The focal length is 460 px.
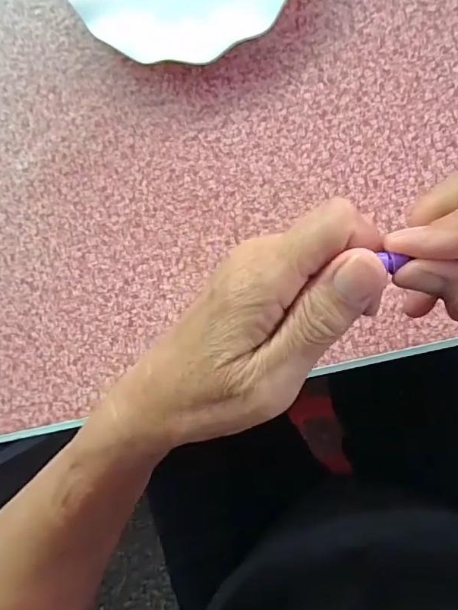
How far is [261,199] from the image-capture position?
32.5 centimetres

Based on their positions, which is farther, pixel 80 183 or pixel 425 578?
pixel 80 183

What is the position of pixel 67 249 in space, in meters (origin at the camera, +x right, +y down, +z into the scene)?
(-0.120, -0.044, 0.361)

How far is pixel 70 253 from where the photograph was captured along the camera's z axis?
1.182ft

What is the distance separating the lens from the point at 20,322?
368 mm

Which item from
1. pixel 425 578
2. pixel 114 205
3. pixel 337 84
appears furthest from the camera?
pixel 114 205

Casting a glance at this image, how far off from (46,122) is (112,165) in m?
0.07

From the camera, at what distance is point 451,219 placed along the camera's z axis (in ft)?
0.47

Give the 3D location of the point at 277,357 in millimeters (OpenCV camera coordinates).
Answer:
(19, 18, 166)

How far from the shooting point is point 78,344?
0.36 m

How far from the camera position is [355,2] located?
1.020 feet

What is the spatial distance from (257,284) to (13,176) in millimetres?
287

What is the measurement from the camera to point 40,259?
14.40 inches

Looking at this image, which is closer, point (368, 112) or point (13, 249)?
point (368, 112)

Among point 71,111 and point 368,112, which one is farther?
point 71,111

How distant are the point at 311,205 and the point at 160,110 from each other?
0.14 m

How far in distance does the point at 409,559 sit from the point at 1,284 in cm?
35.6

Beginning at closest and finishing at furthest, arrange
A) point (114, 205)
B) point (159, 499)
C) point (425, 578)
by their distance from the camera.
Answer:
1. point (425, 578)
2. point (114, 205)
3. point (159, 499)

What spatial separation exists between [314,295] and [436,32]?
26.0 centimetres

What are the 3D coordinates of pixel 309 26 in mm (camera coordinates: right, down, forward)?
(60, -205, 319)

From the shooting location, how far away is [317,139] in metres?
0.32

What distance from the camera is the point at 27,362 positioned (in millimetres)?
366

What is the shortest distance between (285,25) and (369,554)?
1.255 ft
